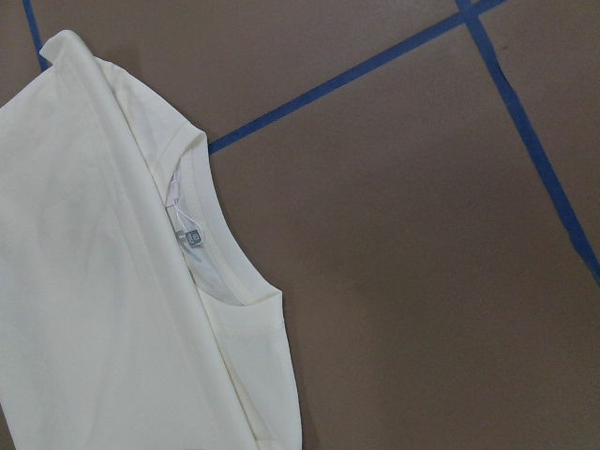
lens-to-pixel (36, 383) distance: 433 millimeters
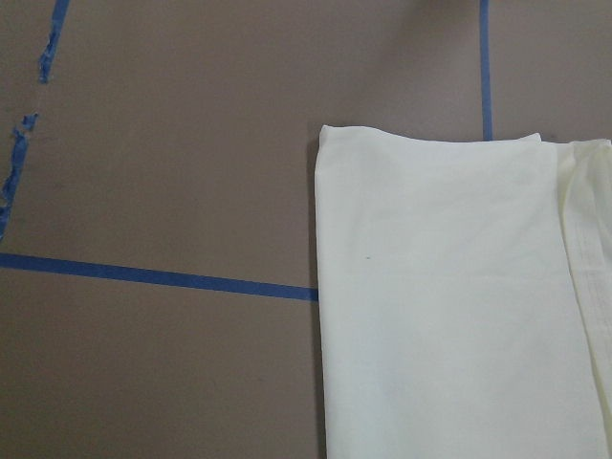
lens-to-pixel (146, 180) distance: 348 millimeters
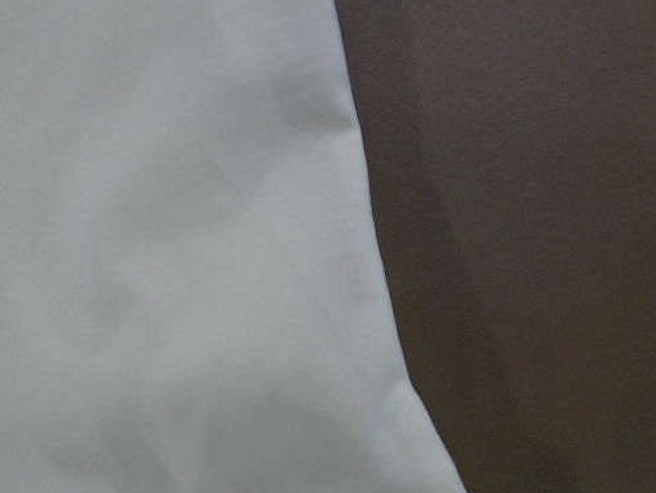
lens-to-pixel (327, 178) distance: 161 millimeters
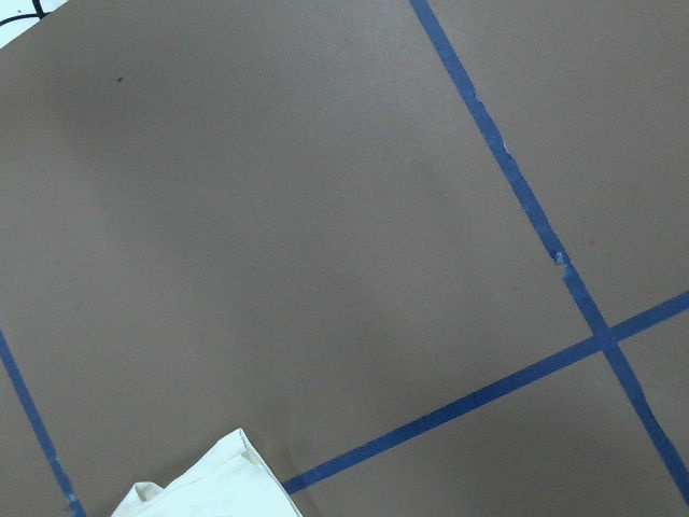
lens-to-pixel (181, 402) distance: 363 millimeters
